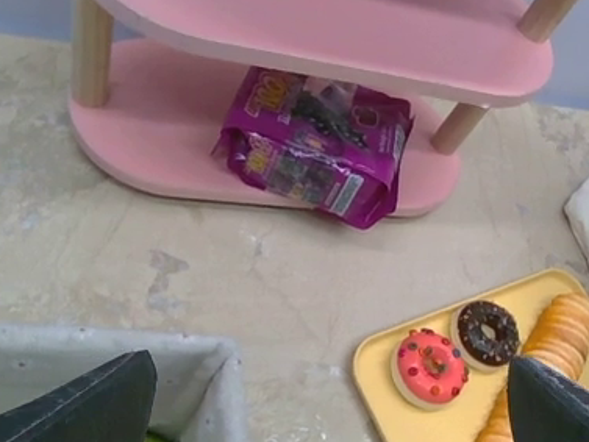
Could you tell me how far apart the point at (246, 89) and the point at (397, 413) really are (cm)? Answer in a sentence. The straight-line distance between the point at (246, 89) and the point at (397, 413) is 30.8 centimetres.
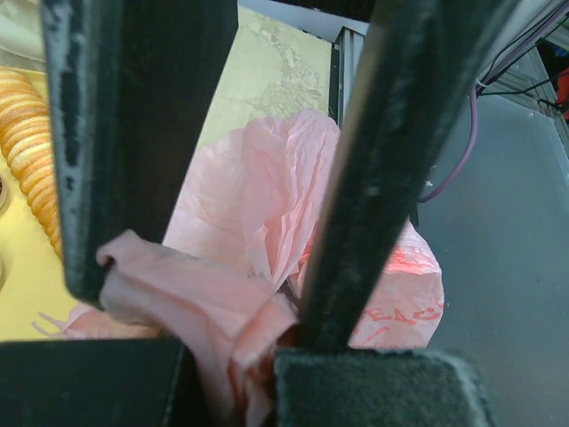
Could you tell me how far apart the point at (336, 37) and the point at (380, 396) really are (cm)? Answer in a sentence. The straight-line distance between the point at (336, 37) and the point at (380, 396) is 75.1 centimetres.
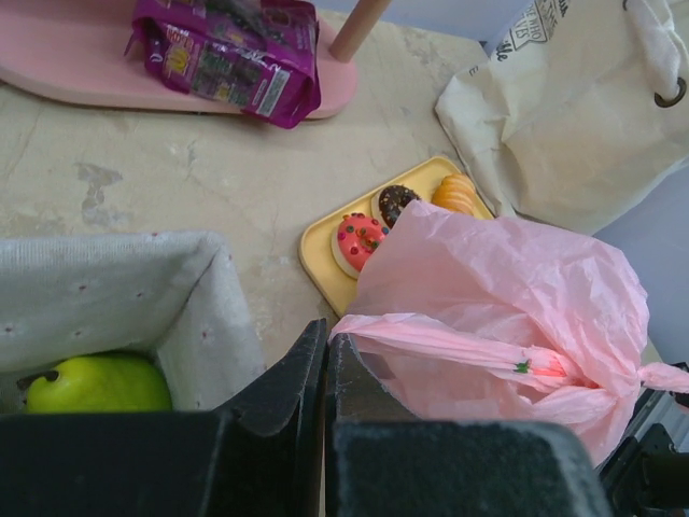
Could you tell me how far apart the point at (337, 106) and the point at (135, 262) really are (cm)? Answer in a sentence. The straight-line distance between the point at (337, 106) and the point at (135, 262) is 38.2 centimetres.
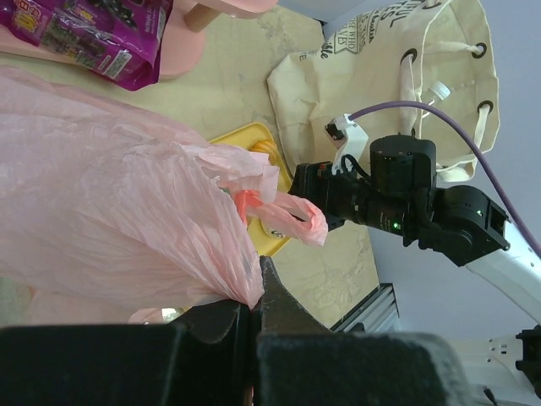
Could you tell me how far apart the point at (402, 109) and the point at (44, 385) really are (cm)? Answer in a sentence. The straight-line distance between the point at (402, 109) and the point at (44, 385) is 49.1 centimetres.
